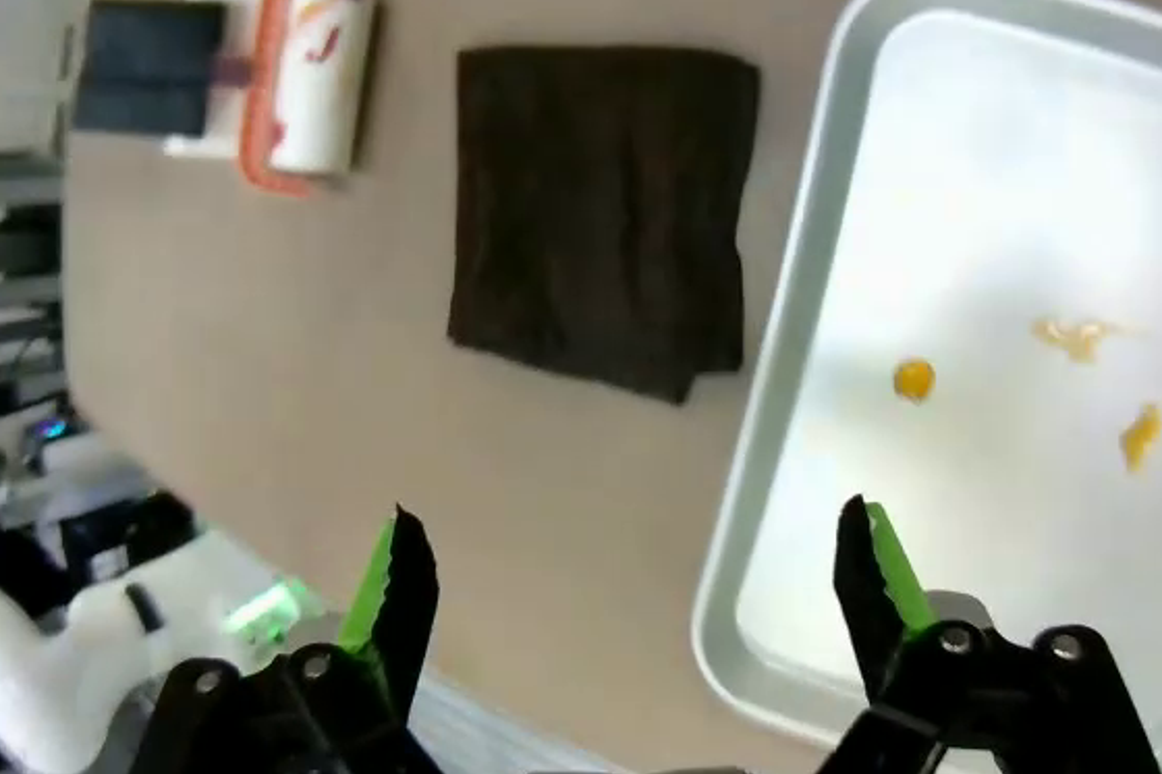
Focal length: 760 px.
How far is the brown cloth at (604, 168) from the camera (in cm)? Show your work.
Physical size ~ 16.7 cm
Endpoints: (595, 379), (610, 47)
Size in pixels = sqrt((610 - 595)**2 + (379 - 47)**2) = 332 px
Distance = focal length * physical size / size in pixels = 760 * 16.7 / 332 = 38.2 cm
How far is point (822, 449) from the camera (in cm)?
33.8
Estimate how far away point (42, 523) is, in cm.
179.4
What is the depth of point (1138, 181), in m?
0.260
